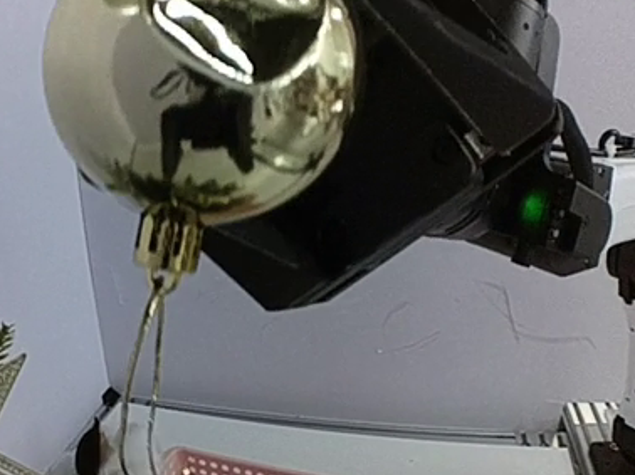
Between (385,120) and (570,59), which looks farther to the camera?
(570,59)

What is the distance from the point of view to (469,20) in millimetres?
140

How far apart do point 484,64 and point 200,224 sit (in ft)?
0.219

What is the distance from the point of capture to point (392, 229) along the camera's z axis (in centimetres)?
15.0

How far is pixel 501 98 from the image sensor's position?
4.66 inches

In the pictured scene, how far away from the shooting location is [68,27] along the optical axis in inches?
2.98

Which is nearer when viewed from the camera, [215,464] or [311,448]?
[215,464]

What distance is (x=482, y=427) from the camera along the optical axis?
0.837 meters

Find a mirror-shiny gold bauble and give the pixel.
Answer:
(199, 66)

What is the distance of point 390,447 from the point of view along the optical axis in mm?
777

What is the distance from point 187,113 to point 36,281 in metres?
0.717

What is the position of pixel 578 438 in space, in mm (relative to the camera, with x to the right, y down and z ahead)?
(392, 288, 753)

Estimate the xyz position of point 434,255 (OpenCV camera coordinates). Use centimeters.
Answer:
(15.9, 2.4, 76.9)

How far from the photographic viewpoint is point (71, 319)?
0.787m

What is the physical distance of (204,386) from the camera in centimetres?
88.0

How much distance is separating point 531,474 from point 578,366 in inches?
7.15

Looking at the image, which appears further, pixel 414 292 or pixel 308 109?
pixel 414 292

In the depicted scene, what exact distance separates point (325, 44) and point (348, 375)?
0.794 meters
